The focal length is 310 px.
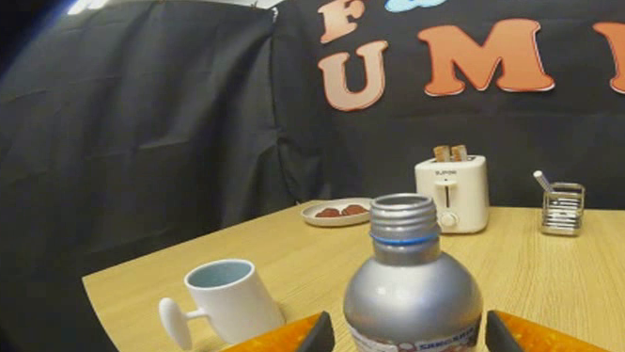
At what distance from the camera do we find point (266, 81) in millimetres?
1135

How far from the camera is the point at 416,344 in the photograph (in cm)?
10.9

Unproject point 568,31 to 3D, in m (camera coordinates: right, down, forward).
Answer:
(0.581, -0.459, 0.490)

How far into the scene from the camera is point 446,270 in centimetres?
11.8

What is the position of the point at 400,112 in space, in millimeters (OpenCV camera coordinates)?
(254, -224, 883)

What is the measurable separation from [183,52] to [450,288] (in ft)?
3.655

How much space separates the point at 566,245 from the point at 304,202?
917 millimetres

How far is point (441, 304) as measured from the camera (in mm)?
109

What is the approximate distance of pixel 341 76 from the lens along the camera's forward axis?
1004mm

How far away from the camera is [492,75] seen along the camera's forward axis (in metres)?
0.669

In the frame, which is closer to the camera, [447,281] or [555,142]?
[447,281]

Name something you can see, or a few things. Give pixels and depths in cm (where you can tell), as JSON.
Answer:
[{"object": "small plate", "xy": [336, 214]}, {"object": "wooden bench", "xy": [617, 294], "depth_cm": 18.2}, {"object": "wire holder", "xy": [563, 208]}, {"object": "bottle", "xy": [412, 312], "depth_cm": 11.0}]

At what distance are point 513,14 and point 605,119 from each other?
39.6 cm

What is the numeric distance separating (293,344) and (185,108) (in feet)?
3.269

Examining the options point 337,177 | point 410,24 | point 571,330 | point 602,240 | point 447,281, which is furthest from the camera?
point 337,177

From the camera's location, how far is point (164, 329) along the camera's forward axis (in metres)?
0.335

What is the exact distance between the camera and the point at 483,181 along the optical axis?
0.491 m

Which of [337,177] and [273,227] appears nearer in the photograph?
[273,227]
